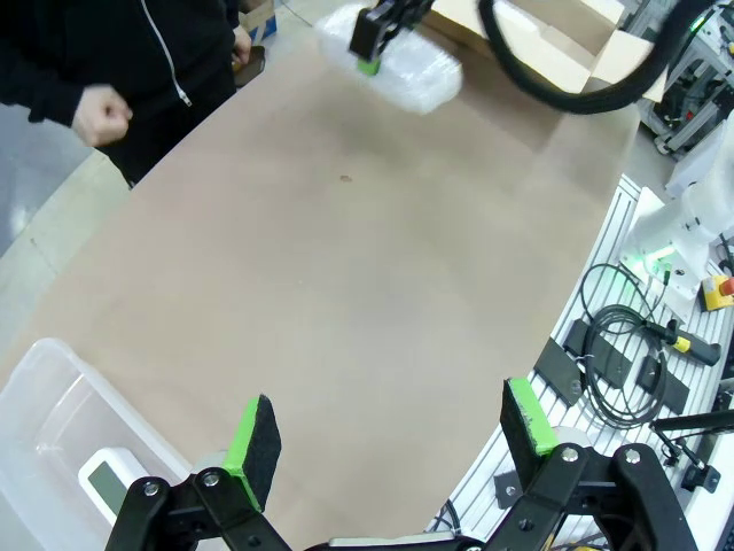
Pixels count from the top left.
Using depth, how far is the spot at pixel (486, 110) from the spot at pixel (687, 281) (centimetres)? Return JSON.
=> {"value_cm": 56.4}
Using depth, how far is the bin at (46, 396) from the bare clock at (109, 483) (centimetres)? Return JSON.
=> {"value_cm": 14.2}
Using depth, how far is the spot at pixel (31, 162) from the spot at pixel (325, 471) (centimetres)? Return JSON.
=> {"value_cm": 204.2}
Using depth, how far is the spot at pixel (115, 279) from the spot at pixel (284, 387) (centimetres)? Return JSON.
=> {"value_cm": 27.5}
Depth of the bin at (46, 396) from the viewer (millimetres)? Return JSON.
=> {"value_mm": 396}
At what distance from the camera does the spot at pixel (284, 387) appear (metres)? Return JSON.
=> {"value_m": 0.477}
